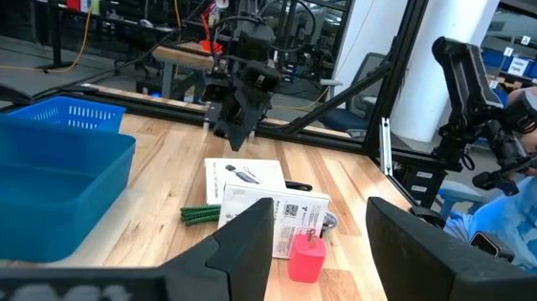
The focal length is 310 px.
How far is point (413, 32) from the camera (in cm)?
72.3
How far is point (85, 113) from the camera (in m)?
0.552
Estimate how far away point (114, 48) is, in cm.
429.9
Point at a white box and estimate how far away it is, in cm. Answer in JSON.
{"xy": [300, 206], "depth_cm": 33.1}
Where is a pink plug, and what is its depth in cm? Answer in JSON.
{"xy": [308, 253], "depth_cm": 32.0}
